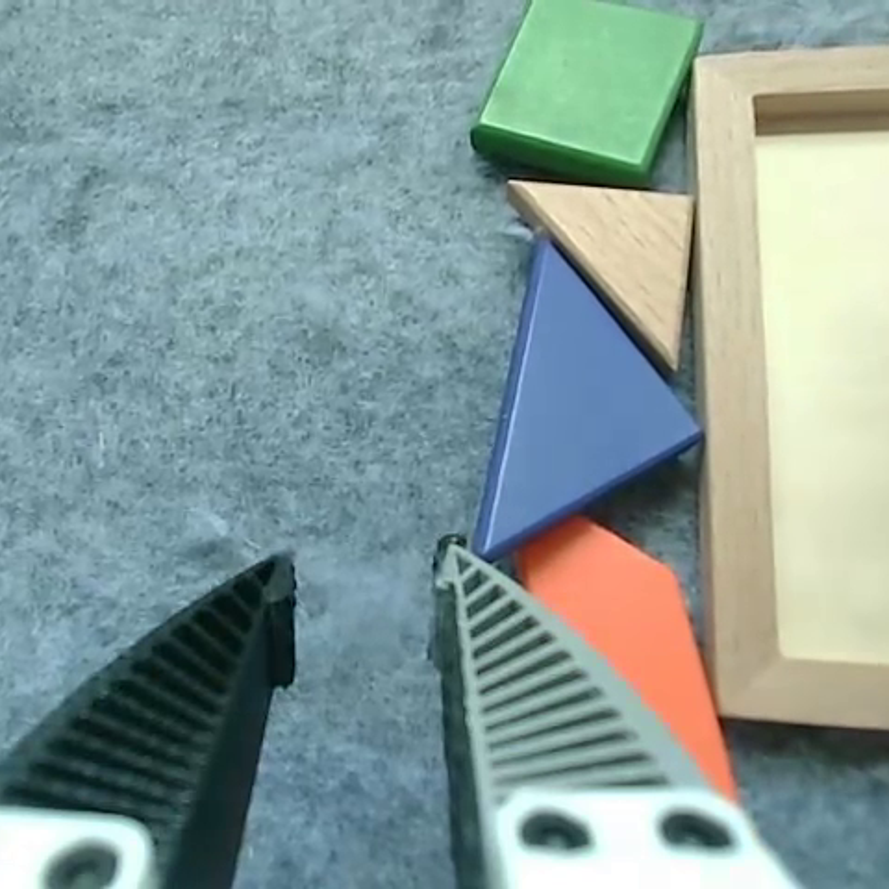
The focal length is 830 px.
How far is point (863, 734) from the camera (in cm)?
13.5
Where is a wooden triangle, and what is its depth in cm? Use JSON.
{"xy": [626, 249], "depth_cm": 15.2}
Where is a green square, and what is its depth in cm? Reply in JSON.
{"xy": [589, 84], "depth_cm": 16.1}
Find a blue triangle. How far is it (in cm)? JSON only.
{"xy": [575, 417], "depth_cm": 14.3}
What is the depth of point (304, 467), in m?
0.163
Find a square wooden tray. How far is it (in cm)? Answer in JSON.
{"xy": [725, 406], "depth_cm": 14.3}
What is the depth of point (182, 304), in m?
0.176
